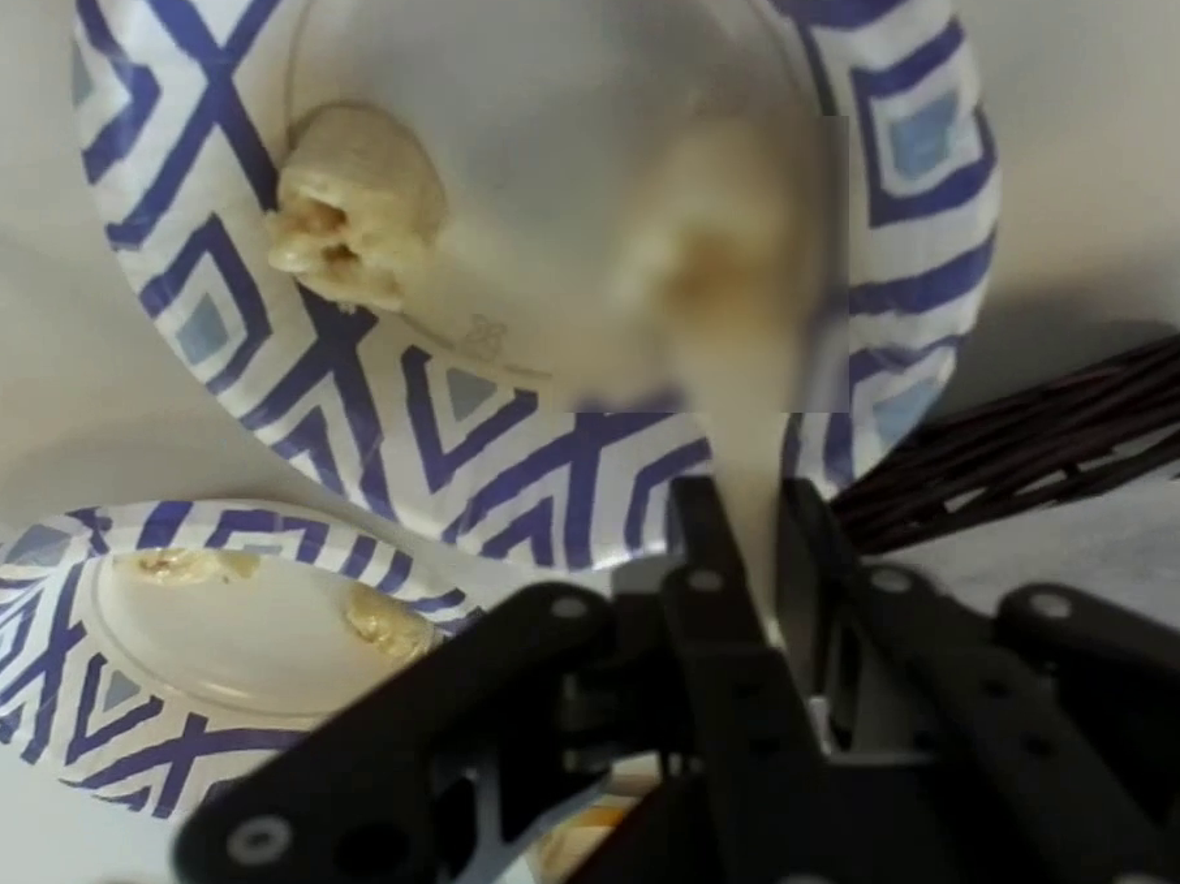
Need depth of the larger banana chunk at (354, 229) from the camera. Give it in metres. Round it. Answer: ~0.18 m
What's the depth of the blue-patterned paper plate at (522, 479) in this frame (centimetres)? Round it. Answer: ~21 cm
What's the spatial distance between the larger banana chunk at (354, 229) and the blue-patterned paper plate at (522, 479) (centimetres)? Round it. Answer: ~6 cm
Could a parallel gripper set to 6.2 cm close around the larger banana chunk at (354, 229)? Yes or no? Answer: yes
